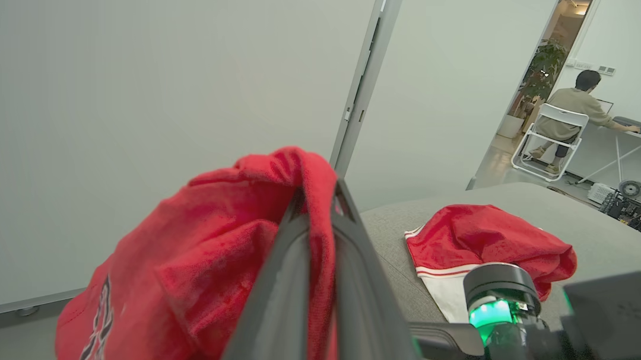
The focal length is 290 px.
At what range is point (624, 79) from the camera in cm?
291.0

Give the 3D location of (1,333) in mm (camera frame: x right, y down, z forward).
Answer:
(-599, 293, 502)

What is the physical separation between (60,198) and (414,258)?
60.1cm

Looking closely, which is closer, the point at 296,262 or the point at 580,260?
the point at 296,262

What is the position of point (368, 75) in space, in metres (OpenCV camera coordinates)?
(0.132, -0.282, 0.764)

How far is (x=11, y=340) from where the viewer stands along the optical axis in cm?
49.9

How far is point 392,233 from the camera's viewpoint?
0.543 metres

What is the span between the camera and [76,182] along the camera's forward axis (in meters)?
0.472

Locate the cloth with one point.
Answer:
[181,268]

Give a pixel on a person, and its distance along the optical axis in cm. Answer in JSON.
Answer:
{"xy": [574, 107], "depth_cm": 284.8}

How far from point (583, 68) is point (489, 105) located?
320.5 cm

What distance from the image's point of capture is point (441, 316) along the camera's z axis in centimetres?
41.9

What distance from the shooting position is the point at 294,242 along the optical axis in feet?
0.245

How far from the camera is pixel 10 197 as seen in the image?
0.424 meters

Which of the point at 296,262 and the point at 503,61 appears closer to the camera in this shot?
the point at 296,262

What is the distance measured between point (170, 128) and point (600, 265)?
0.894 metres

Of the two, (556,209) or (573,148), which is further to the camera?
(573,148)

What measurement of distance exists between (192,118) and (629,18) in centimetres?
439.4

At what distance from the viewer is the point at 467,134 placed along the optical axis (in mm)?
1249
